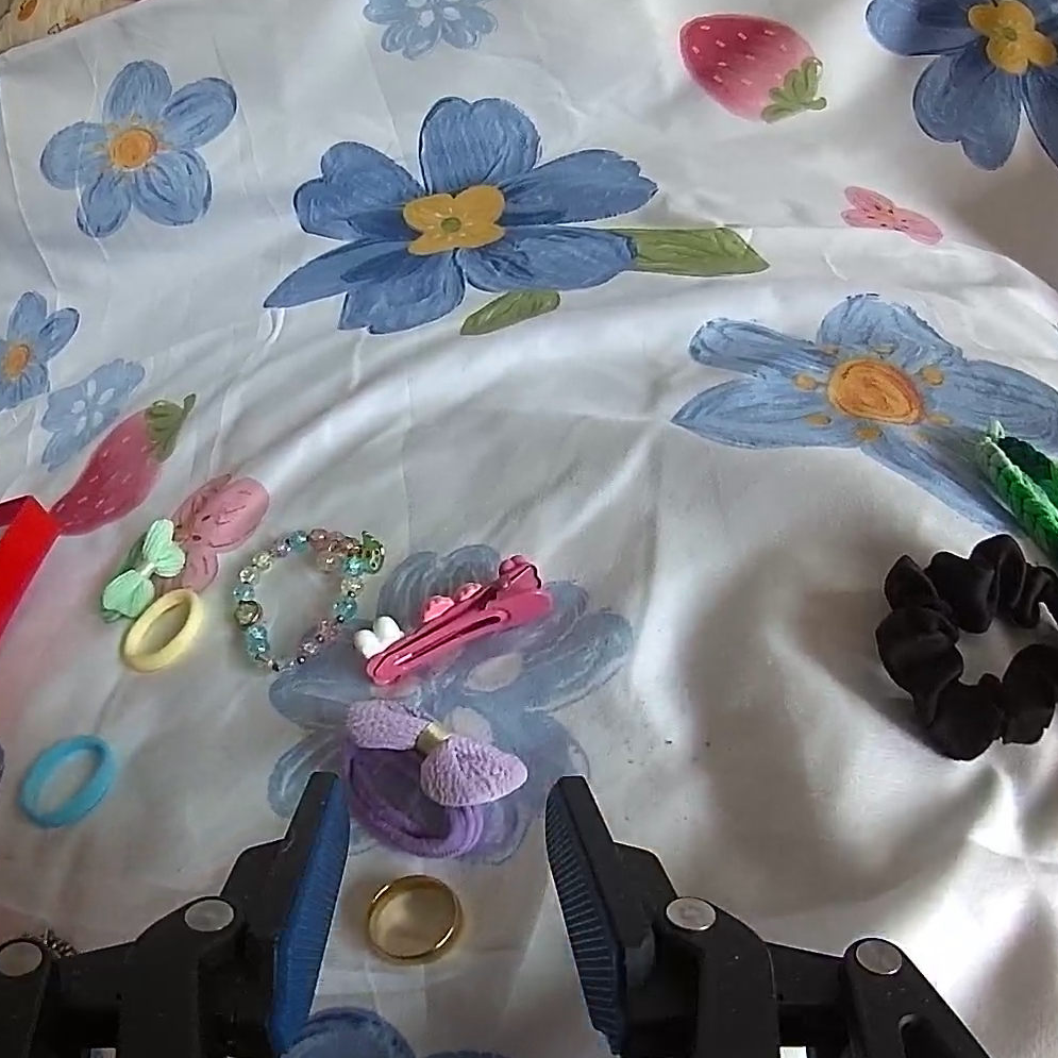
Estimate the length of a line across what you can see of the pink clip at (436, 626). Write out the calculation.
True size ≈ 5.6 cm
Endpoints: (368, 657), (540, 581)
Apparent size = √((540 − 368)² + (657 − 581)²) = 188 px
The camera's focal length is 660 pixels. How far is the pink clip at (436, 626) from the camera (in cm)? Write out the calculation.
Depth = focal length × true size / apparent size = 660 × 5.6 / 188 = 19.7 cm
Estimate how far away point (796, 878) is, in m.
0.12
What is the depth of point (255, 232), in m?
0.45
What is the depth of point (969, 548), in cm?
14.5
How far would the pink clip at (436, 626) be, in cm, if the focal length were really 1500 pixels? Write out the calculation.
Depth = focal length × true size / apparent size = 1500 × 5.6 / 188 = 44.7 cm
